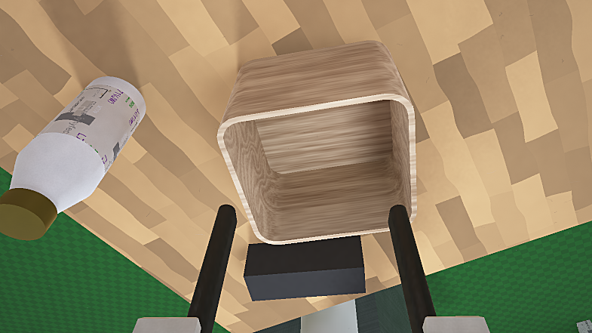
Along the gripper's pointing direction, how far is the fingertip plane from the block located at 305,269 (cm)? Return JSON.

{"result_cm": 15.0}

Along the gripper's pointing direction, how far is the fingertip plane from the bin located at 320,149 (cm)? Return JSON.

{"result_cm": 18.3}

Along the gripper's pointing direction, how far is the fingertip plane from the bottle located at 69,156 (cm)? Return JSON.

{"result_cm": 8.4}

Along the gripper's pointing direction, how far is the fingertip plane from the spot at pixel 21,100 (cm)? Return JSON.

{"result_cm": 18.3}

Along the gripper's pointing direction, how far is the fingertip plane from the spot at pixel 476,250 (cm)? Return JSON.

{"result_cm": 19.2}

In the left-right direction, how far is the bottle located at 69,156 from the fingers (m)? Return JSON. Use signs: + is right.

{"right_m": -0.153}

